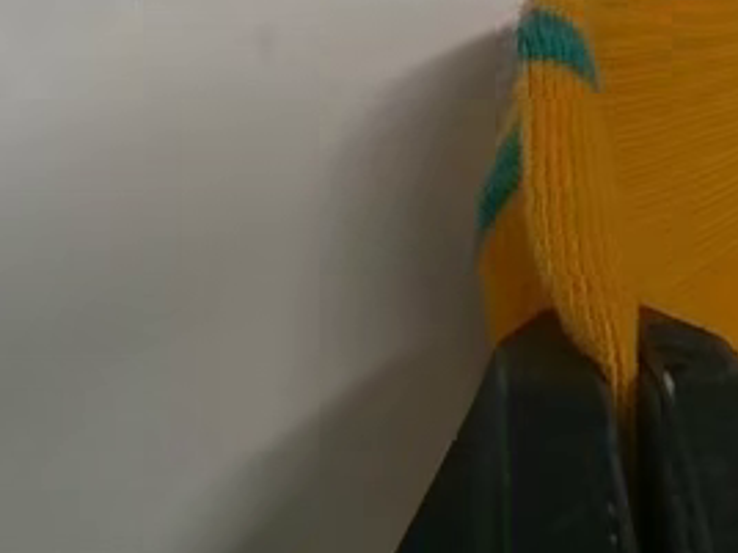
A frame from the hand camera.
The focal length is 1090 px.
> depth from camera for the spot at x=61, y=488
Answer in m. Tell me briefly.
The spot at x=61, y=488 appears at a camera distance of 0.093 m.
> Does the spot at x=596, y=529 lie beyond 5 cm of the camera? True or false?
true
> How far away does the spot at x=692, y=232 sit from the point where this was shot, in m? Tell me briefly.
From where the picture was taken, the spot at x=692, y=232 is about 0.127 m away.
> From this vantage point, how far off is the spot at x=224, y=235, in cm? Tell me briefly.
The estimated depth of the spot at x=224, y=235 from the camera is 10.8 cm.
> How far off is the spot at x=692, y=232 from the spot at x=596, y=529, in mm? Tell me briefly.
From the spot at x=596, y=529 to the spot at x=692, y=232 it is 72 mm.
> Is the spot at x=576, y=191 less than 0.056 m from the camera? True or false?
false
